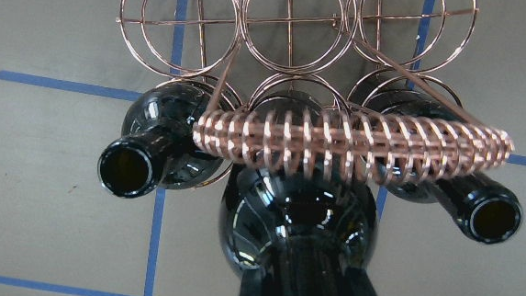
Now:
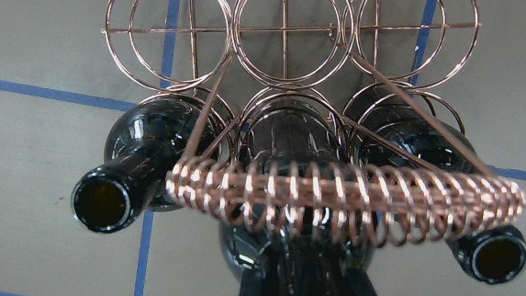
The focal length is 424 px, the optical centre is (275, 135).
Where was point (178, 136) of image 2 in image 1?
[191, 117]
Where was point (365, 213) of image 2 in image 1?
[370, 154]
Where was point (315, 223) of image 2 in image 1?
[326, 167]
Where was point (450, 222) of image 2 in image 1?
[444, 164]
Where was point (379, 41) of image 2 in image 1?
[381, 31]
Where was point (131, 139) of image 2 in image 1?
[147, 119]
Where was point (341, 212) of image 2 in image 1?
[348, 154]
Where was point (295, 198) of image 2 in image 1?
[308, 140]
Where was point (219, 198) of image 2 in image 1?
[241, 144]
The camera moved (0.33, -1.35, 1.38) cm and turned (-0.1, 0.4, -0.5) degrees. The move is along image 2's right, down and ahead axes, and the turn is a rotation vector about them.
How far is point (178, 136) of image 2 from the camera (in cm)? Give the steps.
In image 1: (191, 117)
Lens distortion: small
With the camera's turn undone = (191, 117) rotated by (0.1, -0.4, 0.5) degrees = (188, 115)
Parallax in y = 115 - 136 = -21 px
Pixels from centre = 115 - 135 = -20 px
Depth = (focal length · move down - pixels from centre · move ahead) / parallax = (424 · (-1.35) - (-20) · 1.38) / (-21) = (-572.4 - (-27.6)) / (-21) = -544.8 / (-21) = 25.9 cm
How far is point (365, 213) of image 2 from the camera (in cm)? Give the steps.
In image 1: (370, 154)
Lens distortion: small
With the camera's turn undone = (370, 154) rotated by (0.1, -0.4, 0.5) degrees = (367, 154)
Parallax in y = 154 - 213 = -59 px
Pixels from centre = 154 - 135 = 19 px
Depth = (focal length · move down - pixels from centre · move ahead) / parallax = (424 · (-1.35) - 19 · 1.38) / (-59) = (-572.4 - 26.22) / (-59) = -598.62 / (-59) = 10.1 cm
